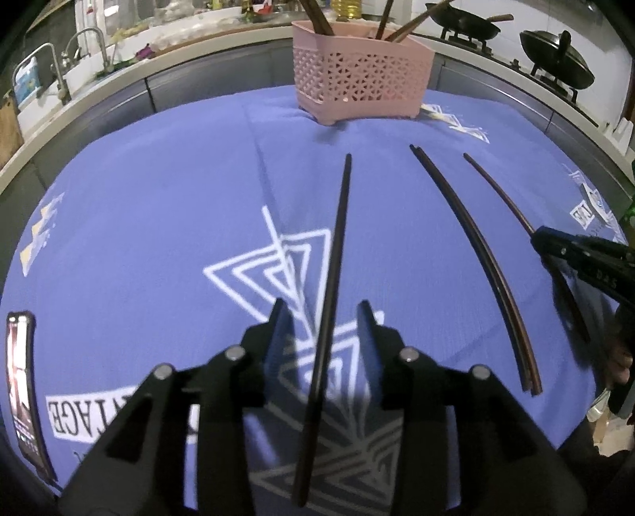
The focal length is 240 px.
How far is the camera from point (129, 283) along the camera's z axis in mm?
129

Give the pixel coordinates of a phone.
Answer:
(22, 389)

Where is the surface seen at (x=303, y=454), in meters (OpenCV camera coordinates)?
(-0.009, 0.097, 0.086)

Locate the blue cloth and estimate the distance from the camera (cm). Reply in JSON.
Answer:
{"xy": [158, 222], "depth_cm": 16.0}

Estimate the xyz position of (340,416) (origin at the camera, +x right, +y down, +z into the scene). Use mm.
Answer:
(9, 80, 99)

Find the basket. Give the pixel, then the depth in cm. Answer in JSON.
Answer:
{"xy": [357, 75], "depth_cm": 20.9}

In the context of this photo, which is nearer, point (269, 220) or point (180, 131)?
point (269, 220)

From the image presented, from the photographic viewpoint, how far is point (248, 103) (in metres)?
0.29

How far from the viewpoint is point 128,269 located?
13.5 centimetres

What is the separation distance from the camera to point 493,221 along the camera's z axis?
17.5cm

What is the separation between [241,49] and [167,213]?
0.63 metres

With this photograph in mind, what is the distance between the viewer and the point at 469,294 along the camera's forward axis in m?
0.14

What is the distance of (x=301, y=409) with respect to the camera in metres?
0.10

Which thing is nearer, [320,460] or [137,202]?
[320,460]

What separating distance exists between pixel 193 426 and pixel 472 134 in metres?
0.41

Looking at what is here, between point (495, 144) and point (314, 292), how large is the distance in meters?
0.34

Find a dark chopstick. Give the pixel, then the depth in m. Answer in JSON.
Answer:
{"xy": [337, 237], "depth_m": 0.157}

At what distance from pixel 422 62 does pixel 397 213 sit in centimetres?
21.7

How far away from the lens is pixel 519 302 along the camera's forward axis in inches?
5.25

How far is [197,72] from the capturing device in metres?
0.45

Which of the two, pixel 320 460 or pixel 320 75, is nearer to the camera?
pixel 320 460
